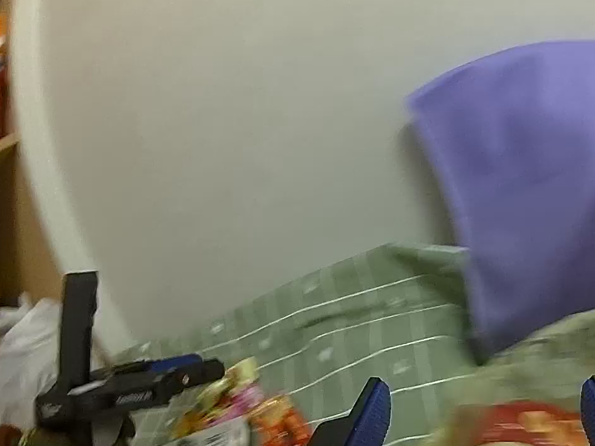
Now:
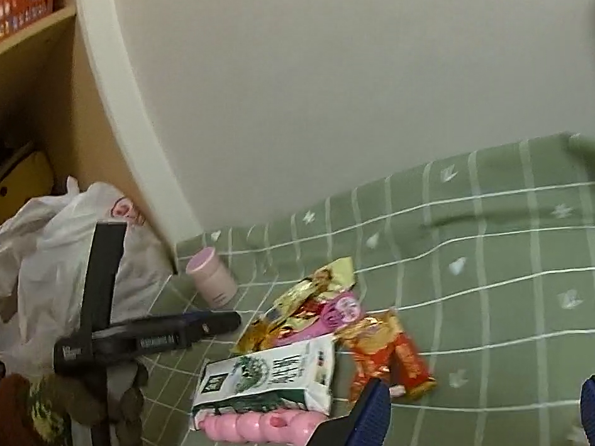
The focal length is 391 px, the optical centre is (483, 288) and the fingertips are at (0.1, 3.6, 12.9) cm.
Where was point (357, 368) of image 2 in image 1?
[263, 437]
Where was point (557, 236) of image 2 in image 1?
[393, 321]
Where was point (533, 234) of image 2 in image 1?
[376, 323]
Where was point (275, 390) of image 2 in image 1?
out of view
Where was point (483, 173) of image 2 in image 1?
[336, 282]
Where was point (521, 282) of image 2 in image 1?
[369, 359]
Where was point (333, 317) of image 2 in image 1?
[243, 404]
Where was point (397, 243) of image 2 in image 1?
[285, 342]
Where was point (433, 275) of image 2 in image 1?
[311, 363]
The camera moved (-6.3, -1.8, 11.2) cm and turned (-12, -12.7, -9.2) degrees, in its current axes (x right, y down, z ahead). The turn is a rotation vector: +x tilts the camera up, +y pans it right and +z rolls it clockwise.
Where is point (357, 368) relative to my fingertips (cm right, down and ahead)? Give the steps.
Same point in image 1: (263, 437)
Lens distortion: too large to triangulate
Estimated depth ≈ 29.6 cm
Right of the camera ≈ -10.1 cm
Down from the camera ≈ 6.4 cm
Offset = (right, down, depth) - fingertips = (-10.1, 6.4, 29.6) - (0.1, 3.6, 12.9) = (-10.2, 2.8, 16.7) cm
Between the fingers? no
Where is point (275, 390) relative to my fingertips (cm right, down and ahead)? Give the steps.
Same point in image 1: out of view, so can't triangulate
Estimated depth ≈ 27.1 cm
Right of the camera ≈ -16.5 cm
Down from the camera ≈ 8.1 cm
Offset = (right, down, depth) - fingertips = (-16.5, 8.1, 27.1) - (0.1, 3.6, 12.9) = (-16.6, 4.5, 14.2) cm
Between the fingers? no
